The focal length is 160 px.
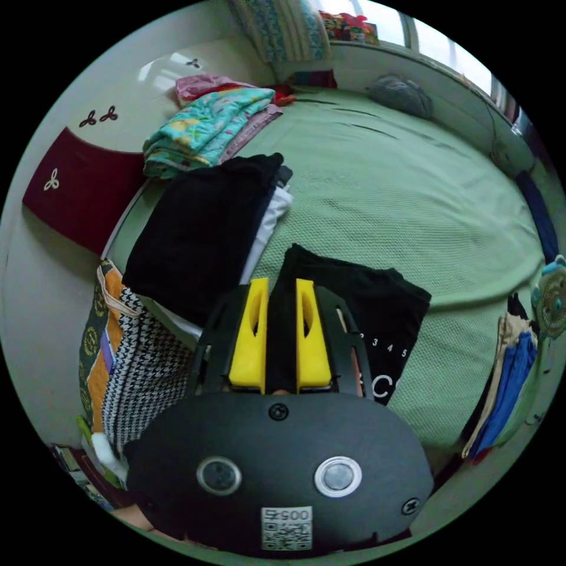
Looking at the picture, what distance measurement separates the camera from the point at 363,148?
0.37 metres

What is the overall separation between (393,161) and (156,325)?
908mm

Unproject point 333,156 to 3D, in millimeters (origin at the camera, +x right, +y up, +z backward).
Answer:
(137, 372, -377)

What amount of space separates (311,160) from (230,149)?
0.987 ft

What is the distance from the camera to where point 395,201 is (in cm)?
30.6

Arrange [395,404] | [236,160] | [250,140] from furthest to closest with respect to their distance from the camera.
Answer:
[250,140]
[236,160]
[395,404]

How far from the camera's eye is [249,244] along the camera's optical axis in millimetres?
295

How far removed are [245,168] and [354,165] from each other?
30.3cm

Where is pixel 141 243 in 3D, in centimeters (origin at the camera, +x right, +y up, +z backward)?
(-29.9, 8.8, -25.7)

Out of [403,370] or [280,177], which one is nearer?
[403,370]

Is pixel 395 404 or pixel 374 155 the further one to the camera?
pixel 374 155

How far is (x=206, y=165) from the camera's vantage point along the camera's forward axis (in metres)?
0.39

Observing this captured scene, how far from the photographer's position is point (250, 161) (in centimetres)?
25.2

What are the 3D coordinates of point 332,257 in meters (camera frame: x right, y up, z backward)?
(0.089, 0.054, -0.300)

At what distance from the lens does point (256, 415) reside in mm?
44

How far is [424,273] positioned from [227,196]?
0.41 metres

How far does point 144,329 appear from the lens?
1.366ft

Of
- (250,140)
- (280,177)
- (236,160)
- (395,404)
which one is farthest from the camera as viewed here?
(250,140)

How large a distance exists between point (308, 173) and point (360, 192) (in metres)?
0.14

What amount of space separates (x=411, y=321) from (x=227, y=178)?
43.2cm

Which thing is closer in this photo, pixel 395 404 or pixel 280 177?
pixel 395 404

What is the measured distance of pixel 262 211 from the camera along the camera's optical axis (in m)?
0.29

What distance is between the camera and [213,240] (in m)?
0.27
